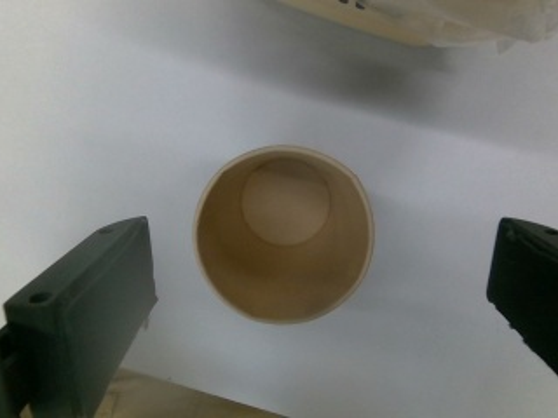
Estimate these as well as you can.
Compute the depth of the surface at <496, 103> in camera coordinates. approximately 21.4 cm
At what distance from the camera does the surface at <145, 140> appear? approximately 22.6 cm
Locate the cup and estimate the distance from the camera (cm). <283, 234>, 23.2 cm
